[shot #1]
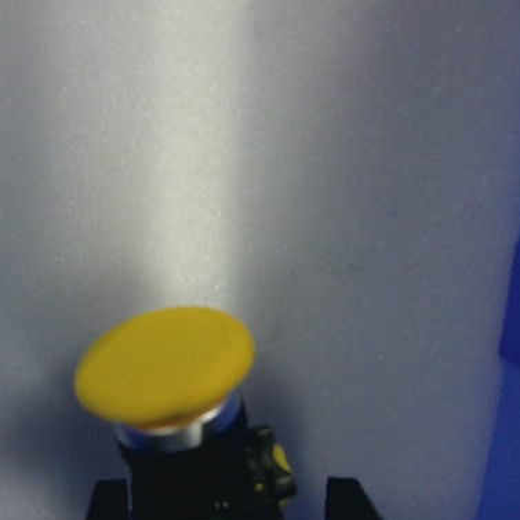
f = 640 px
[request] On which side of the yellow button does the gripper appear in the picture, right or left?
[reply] right
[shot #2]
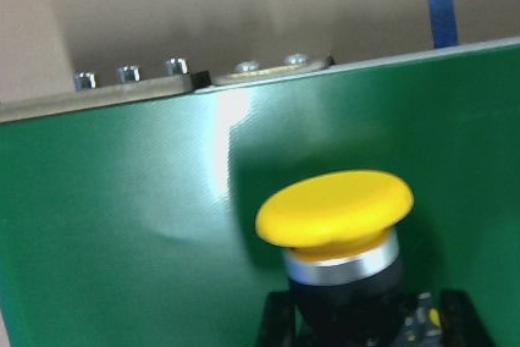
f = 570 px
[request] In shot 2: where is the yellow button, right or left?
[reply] right
